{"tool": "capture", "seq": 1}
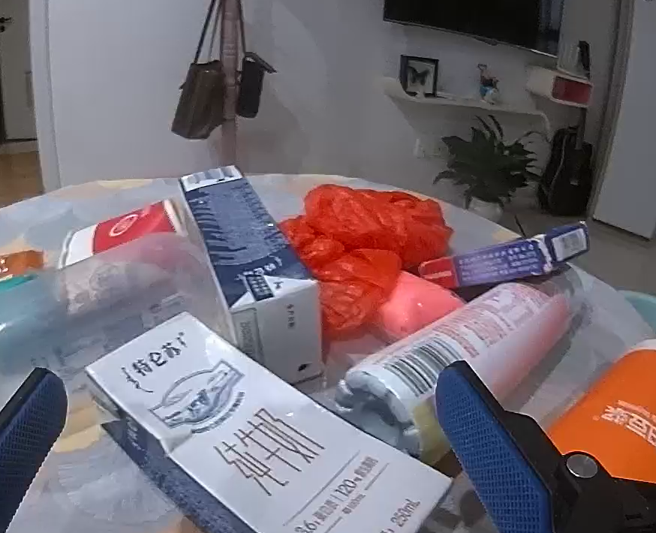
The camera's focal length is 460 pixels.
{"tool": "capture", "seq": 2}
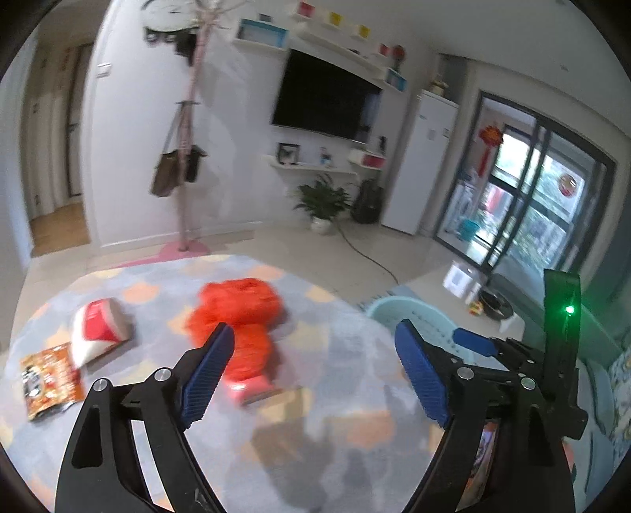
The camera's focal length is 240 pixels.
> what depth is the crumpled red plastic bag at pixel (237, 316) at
Around 237 mm.
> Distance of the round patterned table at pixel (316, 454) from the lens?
Around 169 mm.
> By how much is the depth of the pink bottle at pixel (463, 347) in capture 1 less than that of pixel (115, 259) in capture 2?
1062 mm.
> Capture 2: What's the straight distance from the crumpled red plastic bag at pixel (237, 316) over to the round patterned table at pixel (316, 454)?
Around 159 mm.
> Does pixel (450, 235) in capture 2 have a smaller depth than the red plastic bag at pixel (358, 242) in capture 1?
No.
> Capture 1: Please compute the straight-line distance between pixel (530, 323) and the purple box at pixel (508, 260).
Around 42 mm.
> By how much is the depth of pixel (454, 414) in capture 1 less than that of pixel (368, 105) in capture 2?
1780 mm.
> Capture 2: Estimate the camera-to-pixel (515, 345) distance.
Around 162 mm.
